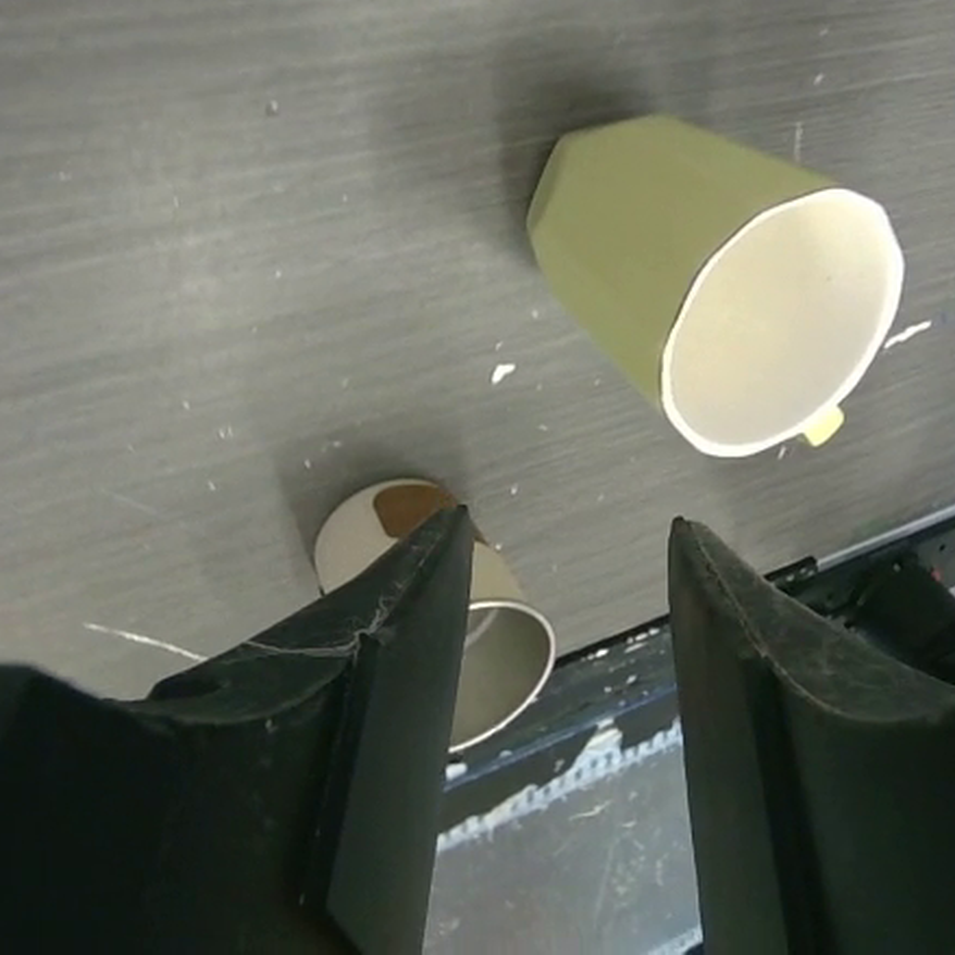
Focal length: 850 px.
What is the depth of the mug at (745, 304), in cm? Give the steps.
Actual size ≈ 12.2 cm
Endpoints: (534, 199), (867, 365)
Apparent size = √((867 - 534)² + (365 - 199)²) = 372 px
Depth = focal length × actual size / apparent size = 850 × 12.2 / 372 = 27.9 cm
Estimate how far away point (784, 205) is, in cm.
21.2
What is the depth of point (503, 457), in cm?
36.7
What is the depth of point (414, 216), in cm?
28.8
